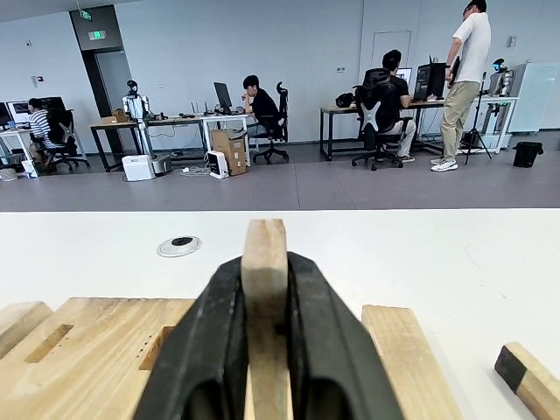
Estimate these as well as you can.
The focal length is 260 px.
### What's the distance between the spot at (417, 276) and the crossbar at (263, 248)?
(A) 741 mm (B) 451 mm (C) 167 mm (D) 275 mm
D

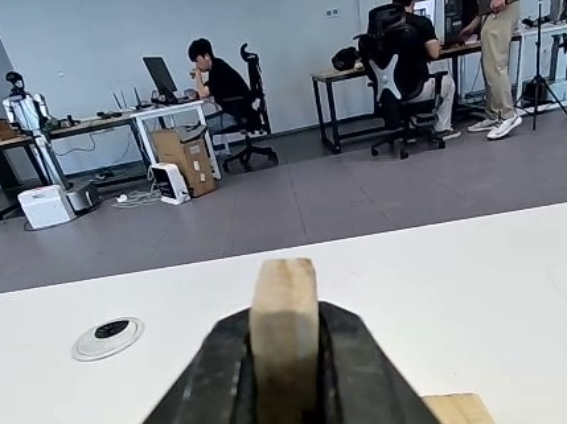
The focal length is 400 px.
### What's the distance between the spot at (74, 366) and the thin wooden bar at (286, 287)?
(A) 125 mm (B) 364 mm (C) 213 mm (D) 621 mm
B

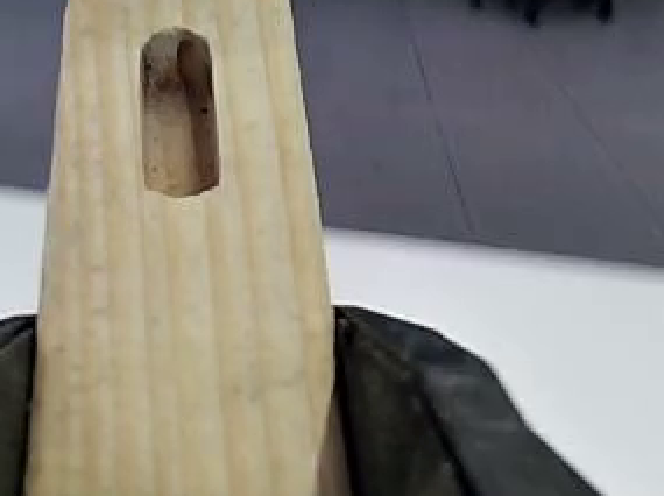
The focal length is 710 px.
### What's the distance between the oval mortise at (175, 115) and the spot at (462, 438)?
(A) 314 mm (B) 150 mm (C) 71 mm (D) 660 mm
C

